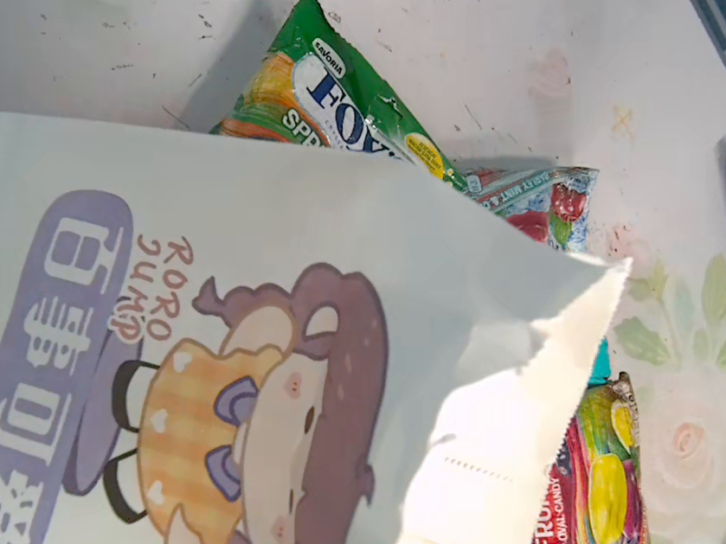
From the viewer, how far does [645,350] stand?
0.448m

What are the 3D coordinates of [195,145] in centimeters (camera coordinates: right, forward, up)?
(-3.9, 13.7, 2.6)

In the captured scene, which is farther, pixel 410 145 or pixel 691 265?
pixel 691 265

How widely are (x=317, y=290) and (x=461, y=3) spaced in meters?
0.359

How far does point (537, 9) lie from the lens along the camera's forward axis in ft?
1.488

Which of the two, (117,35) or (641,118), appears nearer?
(117,35)

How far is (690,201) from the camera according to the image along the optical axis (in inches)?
19.30

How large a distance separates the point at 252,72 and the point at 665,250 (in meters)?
0.335

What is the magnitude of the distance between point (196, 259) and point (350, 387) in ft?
0.153

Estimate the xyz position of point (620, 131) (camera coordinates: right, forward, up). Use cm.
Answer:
(19.2, 47.0, 9.3)

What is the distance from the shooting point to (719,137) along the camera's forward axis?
51.4 cm

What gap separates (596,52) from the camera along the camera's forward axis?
472 mm

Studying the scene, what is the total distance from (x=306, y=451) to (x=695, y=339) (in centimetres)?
45.3

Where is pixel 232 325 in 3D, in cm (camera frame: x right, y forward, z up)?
(-2.7, 11.8, -1.1)

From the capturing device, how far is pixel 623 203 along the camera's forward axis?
1.512ft

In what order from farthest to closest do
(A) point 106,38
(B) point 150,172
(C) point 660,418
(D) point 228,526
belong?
(C) point 660,418 → (A) point 106,38 → (B) point 150,172 → (D) point 228,526

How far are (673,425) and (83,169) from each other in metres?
0.447

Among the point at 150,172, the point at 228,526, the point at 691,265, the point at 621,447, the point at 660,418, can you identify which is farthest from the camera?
the point at 691,265

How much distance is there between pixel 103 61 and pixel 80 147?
206 mm

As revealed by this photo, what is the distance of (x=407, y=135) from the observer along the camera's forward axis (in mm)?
347

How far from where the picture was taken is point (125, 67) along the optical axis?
328 mm

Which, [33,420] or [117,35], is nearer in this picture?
[33,420]

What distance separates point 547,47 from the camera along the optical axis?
45.2cm
